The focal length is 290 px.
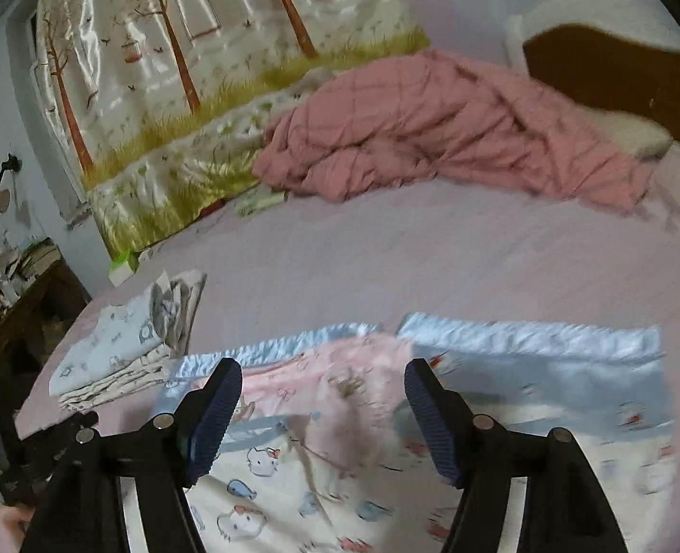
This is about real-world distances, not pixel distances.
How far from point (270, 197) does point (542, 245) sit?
716 millimetres

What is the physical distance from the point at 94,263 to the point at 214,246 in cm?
96.7

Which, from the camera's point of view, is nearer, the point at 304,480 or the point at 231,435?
the point at 304,480

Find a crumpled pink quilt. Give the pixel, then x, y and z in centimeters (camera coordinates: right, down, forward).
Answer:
(424, 126), at (19.3, -33.6, 58.1)

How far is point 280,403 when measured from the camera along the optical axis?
0.272m

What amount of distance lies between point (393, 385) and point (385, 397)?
0.039 feet

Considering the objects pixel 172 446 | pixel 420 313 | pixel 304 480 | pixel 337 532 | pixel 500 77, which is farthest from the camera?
pixel 500 77

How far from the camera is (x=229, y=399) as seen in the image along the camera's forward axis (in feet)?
0.302

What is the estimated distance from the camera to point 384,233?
0.488 metres

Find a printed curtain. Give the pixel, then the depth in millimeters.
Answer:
[209,73], 752 millimeters

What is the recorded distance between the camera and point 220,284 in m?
0.532

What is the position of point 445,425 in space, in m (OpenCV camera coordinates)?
(0.030, 0.041, 0.071)

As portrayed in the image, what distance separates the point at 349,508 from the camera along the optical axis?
161 mm

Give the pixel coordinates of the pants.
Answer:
[324,504]

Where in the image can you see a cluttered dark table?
[4,308]

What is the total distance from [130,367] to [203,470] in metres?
0.406

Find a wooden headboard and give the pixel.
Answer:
(620,73)

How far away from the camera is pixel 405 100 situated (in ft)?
1.933

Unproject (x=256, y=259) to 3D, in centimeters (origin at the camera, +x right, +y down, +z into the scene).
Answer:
(-16.5, -3.5, 56.7)

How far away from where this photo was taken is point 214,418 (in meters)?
0.078

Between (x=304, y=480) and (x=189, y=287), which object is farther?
(x=189, y=287)

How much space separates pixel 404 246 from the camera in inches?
17.20
